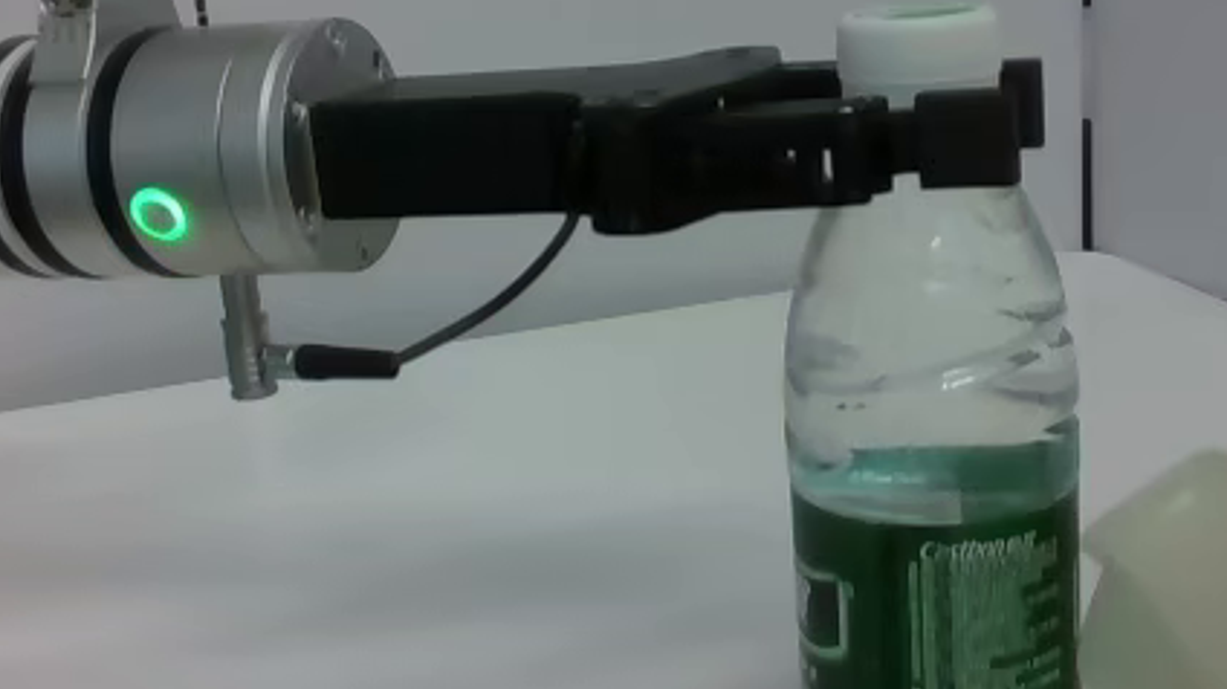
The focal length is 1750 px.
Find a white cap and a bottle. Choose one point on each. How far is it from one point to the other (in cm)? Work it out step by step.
White cap: at (898, 50), depth ~ 32.9 cm
Bottle: at (930, 351), depth ~ 33.7 cm
Gap across the image ~ 5.7 cm
Depth gap = 33.7 - 32.9 = 0.8 cm
Straight-line distance = sqrt(gap across the image**2 + depth gap**2) = sqrt(5.7**2 + 0.8**2) = 5.8 cm
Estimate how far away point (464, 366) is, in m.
0.72
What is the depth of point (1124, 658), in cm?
36.9
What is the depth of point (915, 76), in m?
0.33
